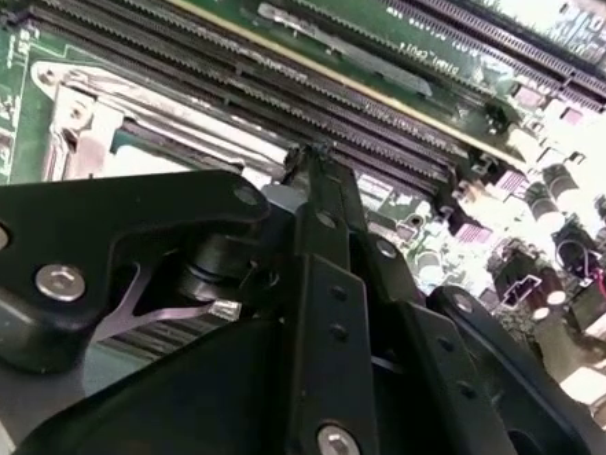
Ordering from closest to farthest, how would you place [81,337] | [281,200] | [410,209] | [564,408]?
[81,337] → [564,408] → [281,200] → [410,209]

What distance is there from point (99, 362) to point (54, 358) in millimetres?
182

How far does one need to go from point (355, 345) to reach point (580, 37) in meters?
0.114

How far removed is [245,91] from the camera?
0.530ft

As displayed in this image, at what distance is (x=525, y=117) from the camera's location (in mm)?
162

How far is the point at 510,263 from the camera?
0.193 metres

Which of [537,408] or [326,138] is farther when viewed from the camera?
[326,138]

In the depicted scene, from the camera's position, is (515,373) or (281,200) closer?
(515,373)

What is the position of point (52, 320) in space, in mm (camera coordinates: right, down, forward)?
(-31, 12, 67)

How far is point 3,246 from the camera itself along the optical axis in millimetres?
72

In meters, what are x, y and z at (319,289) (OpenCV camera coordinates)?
(0.003, 0.010, 0.092)

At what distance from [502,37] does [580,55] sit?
28 mm

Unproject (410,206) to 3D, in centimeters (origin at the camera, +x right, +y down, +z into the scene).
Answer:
(3.6, -0.7, 18.3)

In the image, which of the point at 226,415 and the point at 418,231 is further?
the point at 418,231

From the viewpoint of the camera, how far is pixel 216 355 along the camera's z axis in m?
0.079

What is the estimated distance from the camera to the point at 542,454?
3.89 inches

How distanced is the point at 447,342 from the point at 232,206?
48 mm

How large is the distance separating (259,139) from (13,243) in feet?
0.338

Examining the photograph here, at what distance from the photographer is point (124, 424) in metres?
0.063

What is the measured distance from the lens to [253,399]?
0.248 ft

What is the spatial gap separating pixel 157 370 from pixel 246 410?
0.043 feet

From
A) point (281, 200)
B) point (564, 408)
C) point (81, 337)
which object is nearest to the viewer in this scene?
point (81, 337)

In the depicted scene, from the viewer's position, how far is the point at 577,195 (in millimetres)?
168
